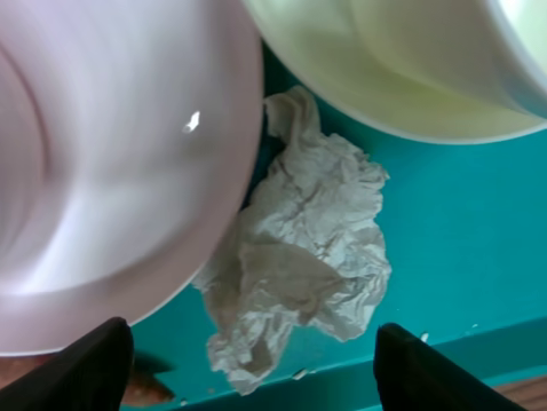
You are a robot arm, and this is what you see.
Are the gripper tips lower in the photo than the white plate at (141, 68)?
Yes.

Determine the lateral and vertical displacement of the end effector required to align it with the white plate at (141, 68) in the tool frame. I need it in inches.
Left: 1.5in, up: 2.3in.

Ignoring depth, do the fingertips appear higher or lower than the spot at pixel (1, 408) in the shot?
Higher.

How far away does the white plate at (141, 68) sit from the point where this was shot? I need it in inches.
4.8in.

